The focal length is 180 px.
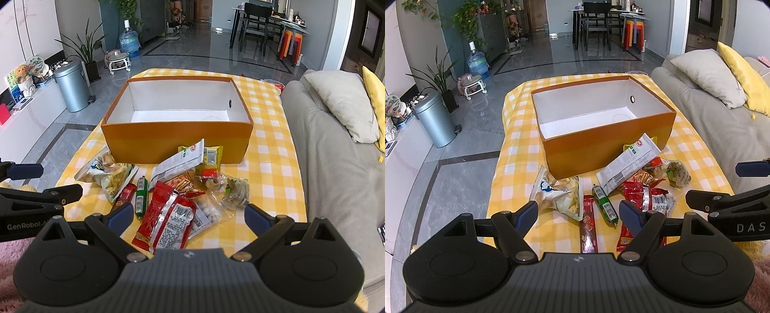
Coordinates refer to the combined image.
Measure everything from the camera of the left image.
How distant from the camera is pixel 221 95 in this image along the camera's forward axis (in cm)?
49.7

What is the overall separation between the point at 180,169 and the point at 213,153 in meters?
0.08

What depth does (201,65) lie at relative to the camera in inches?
74.55

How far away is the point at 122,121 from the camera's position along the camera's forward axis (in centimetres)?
42.6

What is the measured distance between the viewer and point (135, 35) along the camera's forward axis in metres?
1.95

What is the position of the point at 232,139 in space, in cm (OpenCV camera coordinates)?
(8.3, -4.6, 34.9)

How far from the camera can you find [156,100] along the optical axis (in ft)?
1.67

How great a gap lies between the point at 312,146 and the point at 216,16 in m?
4.69

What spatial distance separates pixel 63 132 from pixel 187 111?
3.707 ft

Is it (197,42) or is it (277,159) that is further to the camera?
(197,42)

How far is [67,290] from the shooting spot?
0.03 meters

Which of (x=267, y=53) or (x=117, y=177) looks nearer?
(x=117, y=177)

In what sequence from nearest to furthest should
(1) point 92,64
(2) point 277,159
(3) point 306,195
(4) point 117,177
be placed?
(4) point 117,177 → (2) point 277,159 → (3) point 306,195 → (1) point 92,64

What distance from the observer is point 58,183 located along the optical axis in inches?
14.31

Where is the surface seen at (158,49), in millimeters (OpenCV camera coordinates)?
(-494, -1763, 2394)

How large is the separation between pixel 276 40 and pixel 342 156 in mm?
4378

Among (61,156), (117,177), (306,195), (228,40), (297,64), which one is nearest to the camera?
(117,177)

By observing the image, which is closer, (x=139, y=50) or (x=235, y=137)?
(x=235, y=137)

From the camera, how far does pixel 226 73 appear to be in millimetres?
1757

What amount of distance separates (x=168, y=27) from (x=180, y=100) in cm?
388.6

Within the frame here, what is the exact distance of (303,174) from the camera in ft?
1.91

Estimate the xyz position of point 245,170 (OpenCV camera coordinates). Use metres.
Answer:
(0.124, 0.017, 0.396)

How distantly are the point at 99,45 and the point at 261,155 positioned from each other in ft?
8.10
